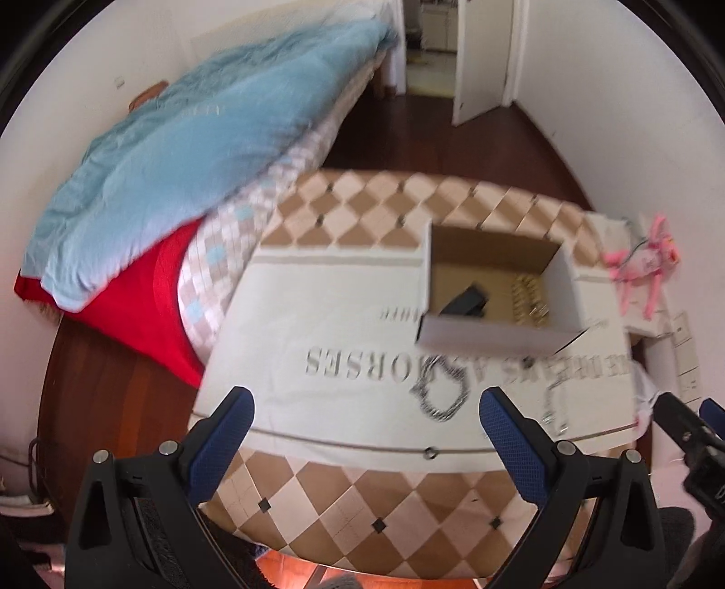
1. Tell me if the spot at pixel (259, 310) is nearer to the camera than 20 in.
yes
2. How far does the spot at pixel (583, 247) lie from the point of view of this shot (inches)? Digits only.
13.8
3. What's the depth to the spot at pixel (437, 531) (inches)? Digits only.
7.5
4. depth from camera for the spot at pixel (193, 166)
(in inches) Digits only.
13.1
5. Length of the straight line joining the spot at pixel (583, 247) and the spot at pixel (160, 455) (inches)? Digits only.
21.1
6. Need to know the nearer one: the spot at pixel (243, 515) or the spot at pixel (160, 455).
spot at pixel (160, 455)
